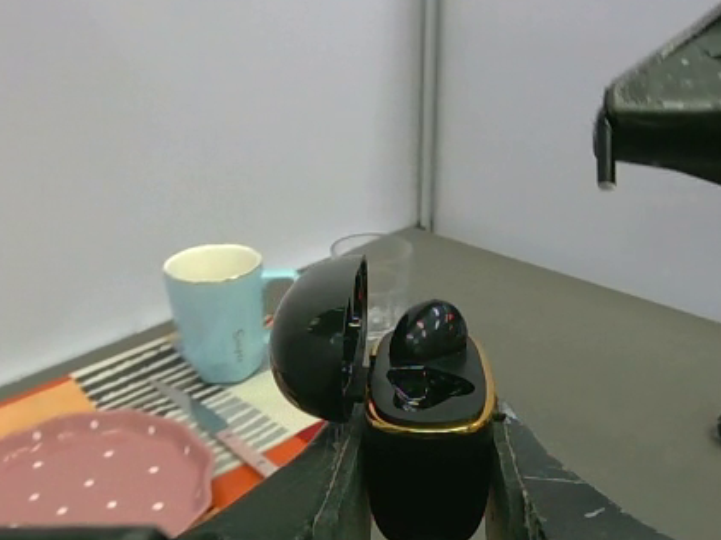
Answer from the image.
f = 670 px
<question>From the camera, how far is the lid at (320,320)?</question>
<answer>0.107 meters</answer>
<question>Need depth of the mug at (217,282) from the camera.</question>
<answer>0.549 meters</answer>
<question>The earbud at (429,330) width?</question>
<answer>0.016 meters</answer>
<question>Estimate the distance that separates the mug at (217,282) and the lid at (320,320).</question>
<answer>0.470 meters</answer>
